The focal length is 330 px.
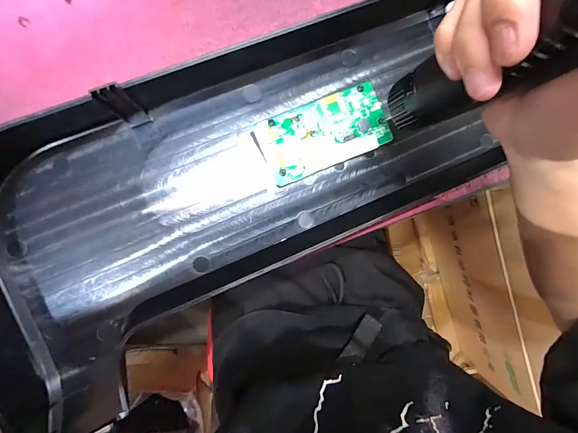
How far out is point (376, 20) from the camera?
0.245 m

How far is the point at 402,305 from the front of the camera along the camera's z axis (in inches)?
17.63

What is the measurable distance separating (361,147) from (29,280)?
24.7 centimetres

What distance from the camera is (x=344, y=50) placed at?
0.253m

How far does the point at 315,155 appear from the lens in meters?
0.245

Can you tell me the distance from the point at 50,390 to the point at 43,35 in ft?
0.783

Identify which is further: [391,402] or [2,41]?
[391,402]

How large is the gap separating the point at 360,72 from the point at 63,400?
0.308 m

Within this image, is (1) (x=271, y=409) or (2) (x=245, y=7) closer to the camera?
(2) (x=245, y=7)

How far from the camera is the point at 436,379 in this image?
32.9cm

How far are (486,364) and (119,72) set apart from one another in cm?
83.9

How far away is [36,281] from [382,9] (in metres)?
0.310

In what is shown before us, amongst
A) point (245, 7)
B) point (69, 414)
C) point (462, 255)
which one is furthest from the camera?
point (462, 255)

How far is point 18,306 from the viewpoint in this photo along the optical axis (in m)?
0.232

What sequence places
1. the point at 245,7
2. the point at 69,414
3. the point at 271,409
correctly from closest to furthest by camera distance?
the point at 69,414 < the point at 245,7 < the point at 271,409

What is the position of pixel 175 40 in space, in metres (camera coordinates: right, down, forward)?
(-0.081, -0.127, 0.246)

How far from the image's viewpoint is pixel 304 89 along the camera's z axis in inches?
9.83

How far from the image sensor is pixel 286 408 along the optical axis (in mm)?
316

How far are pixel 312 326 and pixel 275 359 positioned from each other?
58 millimetres

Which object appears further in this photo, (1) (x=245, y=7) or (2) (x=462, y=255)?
(2) (x=462, y=255)

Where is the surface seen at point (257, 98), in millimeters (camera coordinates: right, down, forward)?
(-22, -87, 245)

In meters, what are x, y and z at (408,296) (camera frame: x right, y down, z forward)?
(0.172, 0.113, 0.460)

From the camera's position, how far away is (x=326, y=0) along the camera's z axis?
0.832ft
